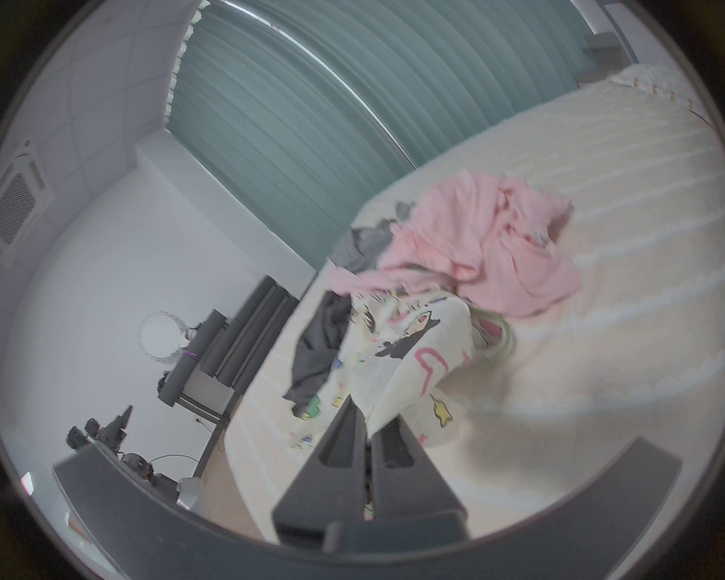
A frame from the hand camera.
The surface at (243,284) is how far from the camera?
The estimated depth of the surface at (243,284) from the camera is 214 cm.

what depth is the surface at (408,207) at
Relative to the camera, the surface at (408,207) sits at a depth of 30 cm.

Range to the surface at (309,441)?
Along the camera's viewing axis, the surface at (309,441) is 25 cm out.

Taking depth into account, what's the distance between the surface at (309,441) and the surface at (525,318)?
Between the surface at (309,441) and the surface at (525,318), the distance is 34 cm.

I'd like the distance from the camera to the surface at (293,326).
The surface at (293,326) sits 67 cm from the camera.

Checking: how far is the surface at (525,318) from my camera right now?
Measured from the camera, the surface at (525,318) is 17 cm away.

